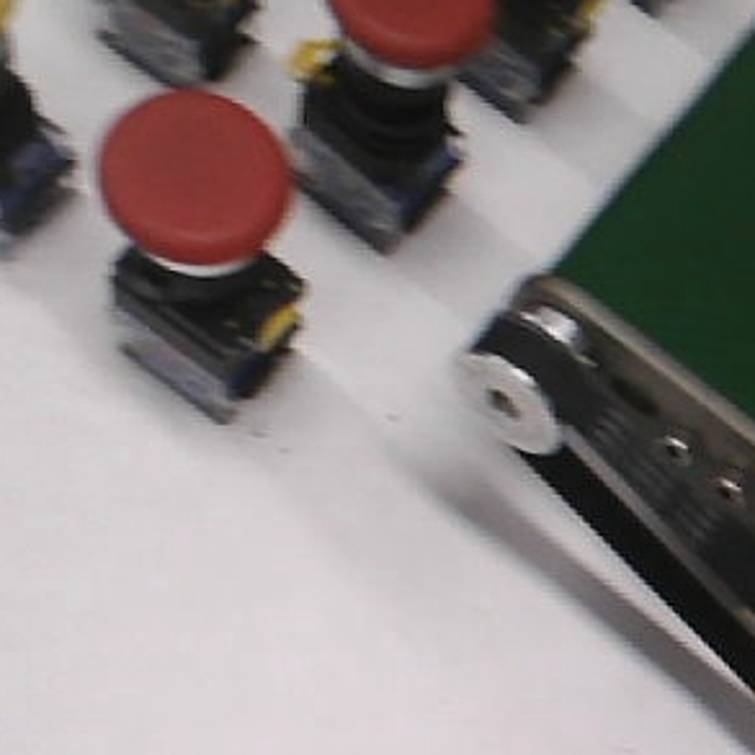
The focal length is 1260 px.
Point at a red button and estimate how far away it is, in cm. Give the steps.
Position in the image: (197, 173)
Opposite edges: (101, 179), (289, 179)
Size in pixels = 289 - 101 = 188 px
Real size ≈ 3.6 cm
Depth = focal length · real size / size in pixels = 1260 · 3.6 / 188 = 24.1 cm
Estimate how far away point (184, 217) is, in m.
0.247
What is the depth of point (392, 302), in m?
0.333
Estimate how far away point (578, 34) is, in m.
0.334
